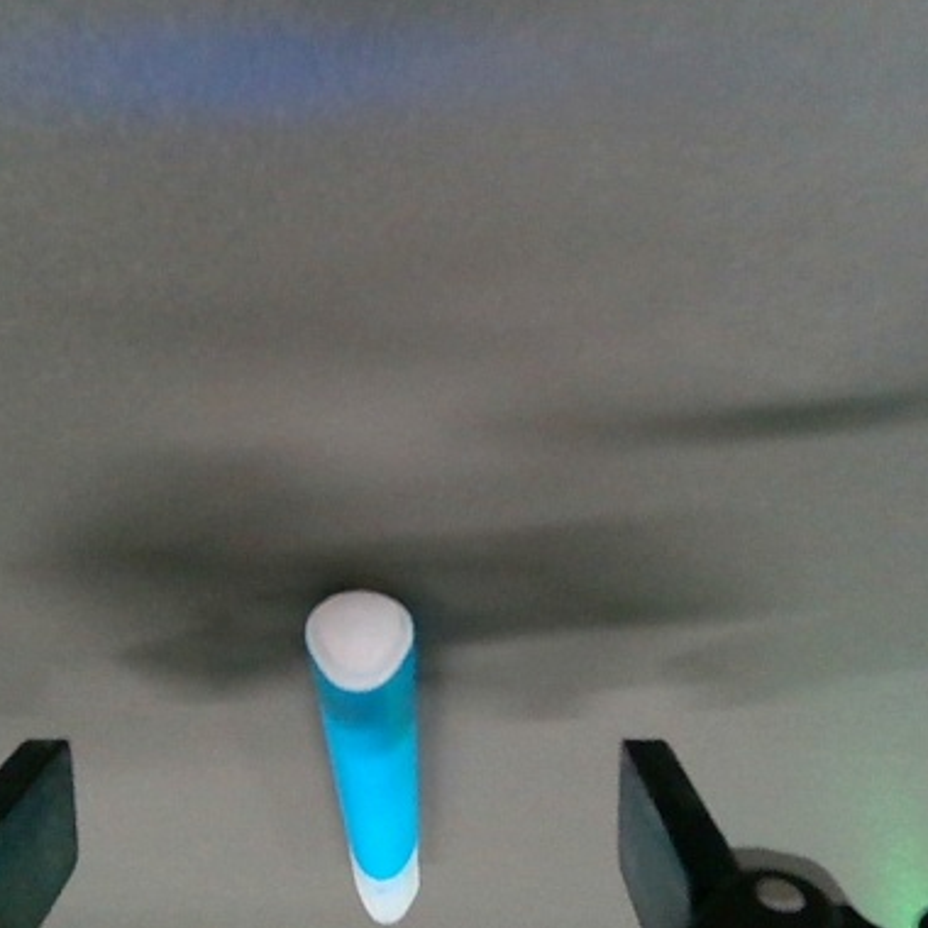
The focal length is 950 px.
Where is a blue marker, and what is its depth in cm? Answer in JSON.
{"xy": [360, 631], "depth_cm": 13.3}
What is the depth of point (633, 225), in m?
0.084
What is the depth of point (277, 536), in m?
0.122
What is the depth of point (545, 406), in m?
0.102
